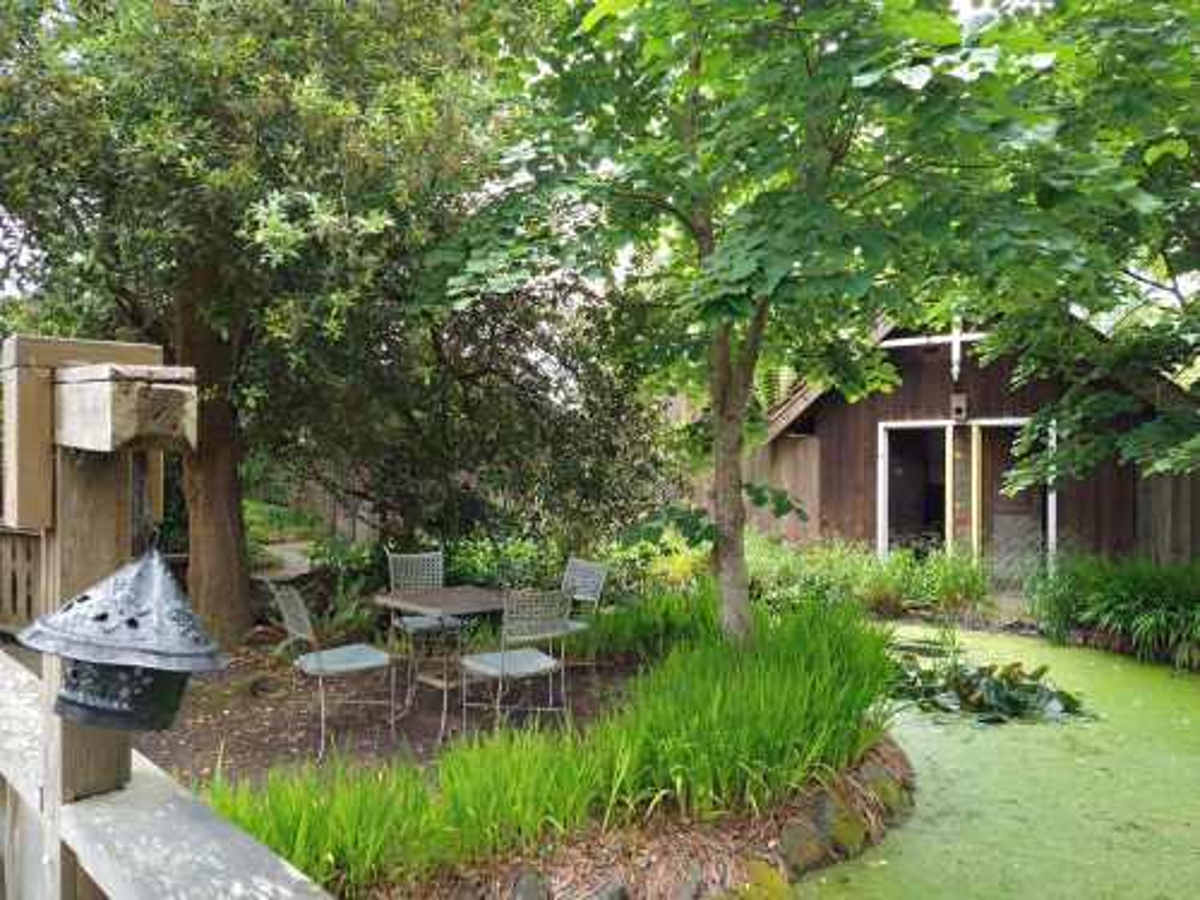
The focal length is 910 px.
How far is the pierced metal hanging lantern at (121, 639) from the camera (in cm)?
135.4
